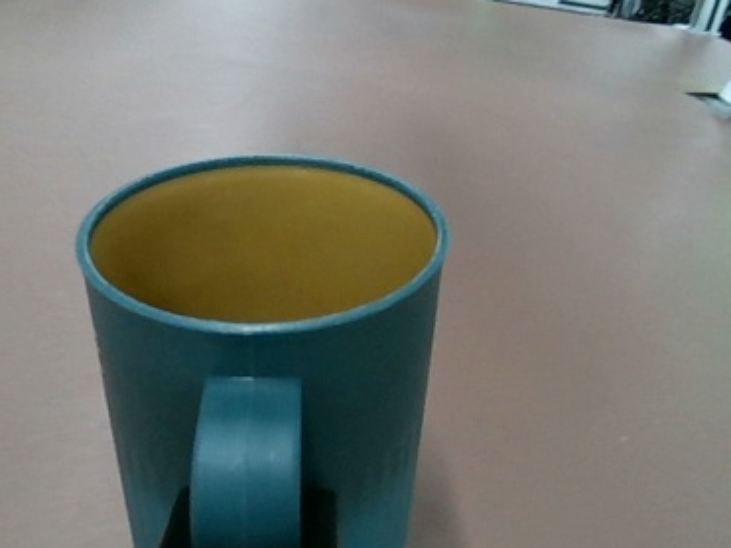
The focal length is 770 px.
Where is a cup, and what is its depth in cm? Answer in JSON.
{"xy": [265, 286], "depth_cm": 18.9}
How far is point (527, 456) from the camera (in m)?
0.261
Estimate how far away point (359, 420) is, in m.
0.140
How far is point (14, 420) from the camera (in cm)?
24.6
